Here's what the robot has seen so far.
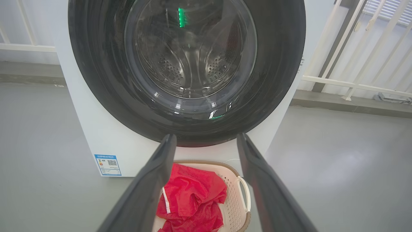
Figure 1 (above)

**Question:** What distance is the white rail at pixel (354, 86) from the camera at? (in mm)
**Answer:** 1412 mm

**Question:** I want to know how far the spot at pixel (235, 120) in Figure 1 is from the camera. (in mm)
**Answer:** 468 mm

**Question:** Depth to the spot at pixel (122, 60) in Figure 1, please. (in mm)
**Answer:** 377 mm

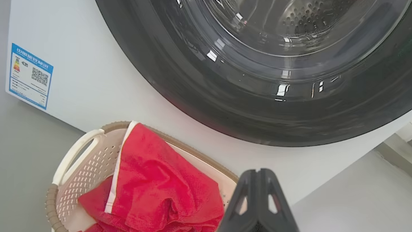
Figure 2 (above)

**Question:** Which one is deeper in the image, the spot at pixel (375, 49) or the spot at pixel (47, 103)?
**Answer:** The spot at pixel (47, 103)

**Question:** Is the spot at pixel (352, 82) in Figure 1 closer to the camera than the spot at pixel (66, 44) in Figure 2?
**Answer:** No

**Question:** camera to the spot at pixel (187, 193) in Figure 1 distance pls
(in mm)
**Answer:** 473 mm

